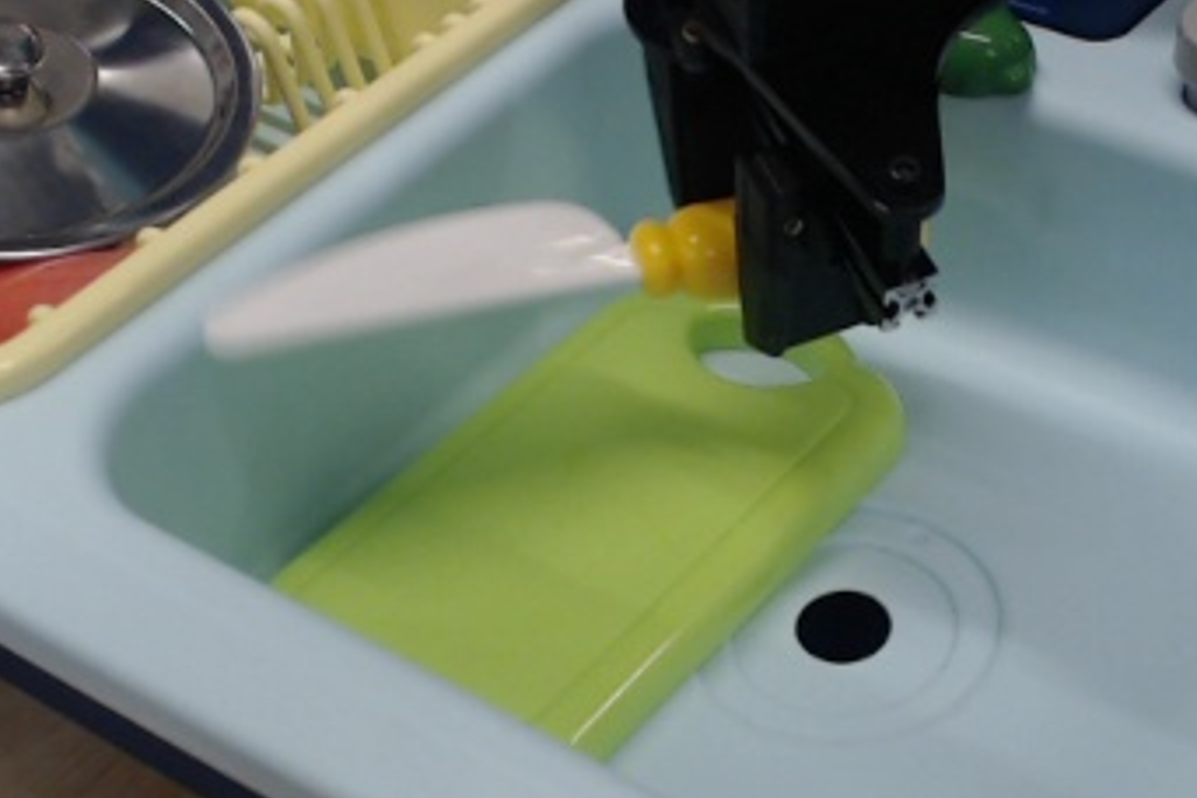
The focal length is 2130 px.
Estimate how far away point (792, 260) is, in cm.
34.8
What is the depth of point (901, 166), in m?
0.323
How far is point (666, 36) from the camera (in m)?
0.367
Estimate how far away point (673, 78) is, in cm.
37.6
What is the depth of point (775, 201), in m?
0.339
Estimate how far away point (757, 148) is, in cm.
40.1
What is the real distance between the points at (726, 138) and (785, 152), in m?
0.043
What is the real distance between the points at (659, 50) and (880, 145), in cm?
6.3
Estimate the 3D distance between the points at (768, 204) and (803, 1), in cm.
3.3
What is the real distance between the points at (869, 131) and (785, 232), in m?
0.024
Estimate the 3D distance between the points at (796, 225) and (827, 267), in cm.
1.5
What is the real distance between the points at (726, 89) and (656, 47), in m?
0.019
